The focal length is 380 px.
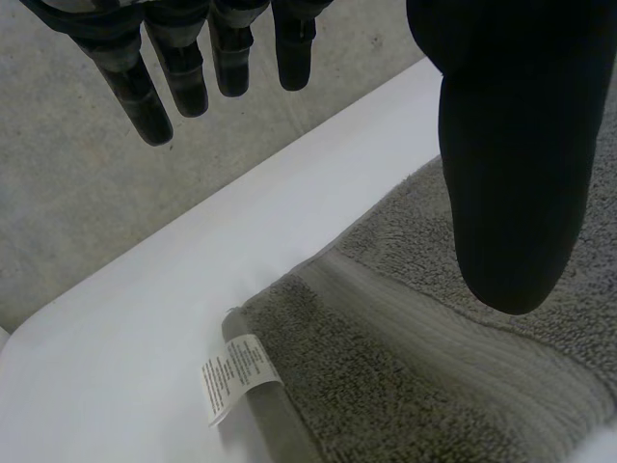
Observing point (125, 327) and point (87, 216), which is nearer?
point (125, 327)

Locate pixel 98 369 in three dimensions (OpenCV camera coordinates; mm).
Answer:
(-188, 121, 335)

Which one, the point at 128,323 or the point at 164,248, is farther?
the point at 164,248

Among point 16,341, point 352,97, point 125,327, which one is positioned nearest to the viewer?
point 125,327

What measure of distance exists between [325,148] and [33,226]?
44.4 cm

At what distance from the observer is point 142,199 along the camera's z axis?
60.3 centimetres

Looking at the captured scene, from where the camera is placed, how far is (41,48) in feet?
1.644

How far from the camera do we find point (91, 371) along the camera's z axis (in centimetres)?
33.8

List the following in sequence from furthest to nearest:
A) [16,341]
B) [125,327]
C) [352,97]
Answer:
[352,97] → [16,341] → [125,327]

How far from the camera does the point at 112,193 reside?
22.94 inches

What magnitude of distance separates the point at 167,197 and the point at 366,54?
0.443 m

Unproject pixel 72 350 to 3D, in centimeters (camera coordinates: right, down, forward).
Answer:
(-24.8, 12.1, 39.3)

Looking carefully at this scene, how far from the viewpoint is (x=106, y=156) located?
0.566 meters

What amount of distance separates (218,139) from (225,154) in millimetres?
27

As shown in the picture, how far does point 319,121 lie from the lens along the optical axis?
2.276ft

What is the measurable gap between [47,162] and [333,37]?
1.640 feet

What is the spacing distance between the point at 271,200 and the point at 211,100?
0.235 meters

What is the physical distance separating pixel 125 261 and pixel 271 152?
29.8cm

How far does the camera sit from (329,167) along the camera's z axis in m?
0.486

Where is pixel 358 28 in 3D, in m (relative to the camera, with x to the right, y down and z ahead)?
(0.088, -0.373, 0.680)

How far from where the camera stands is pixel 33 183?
21.11 inches

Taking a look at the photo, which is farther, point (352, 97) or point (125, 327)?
point (352, 97)

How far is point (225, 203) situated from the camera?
572mm
